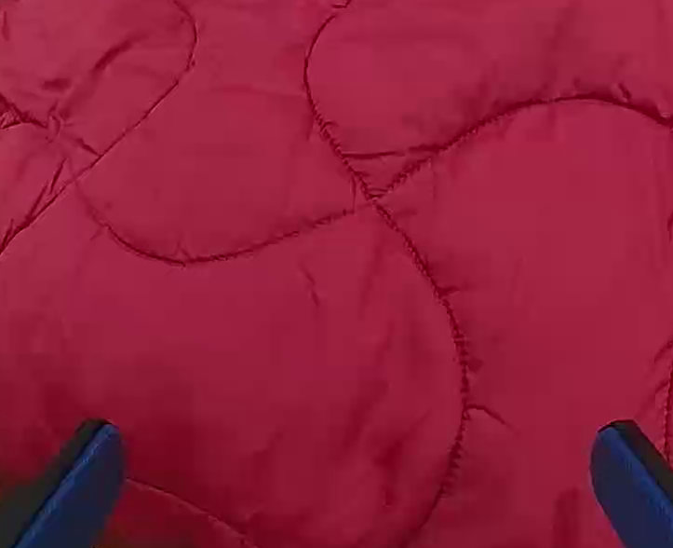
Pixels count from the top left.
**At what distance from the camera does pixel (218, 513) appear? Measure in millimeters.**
160mm.

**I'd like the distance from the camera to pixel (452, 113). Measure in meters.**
0.181m.

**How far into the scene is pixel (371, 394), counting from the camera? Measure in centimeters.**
15.5cm.

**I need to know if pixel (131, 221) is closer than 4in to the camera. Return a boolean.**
False

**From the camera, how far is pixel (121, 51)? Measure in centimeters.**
25.0cm.

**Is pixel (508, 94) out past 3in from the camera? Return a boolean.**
True

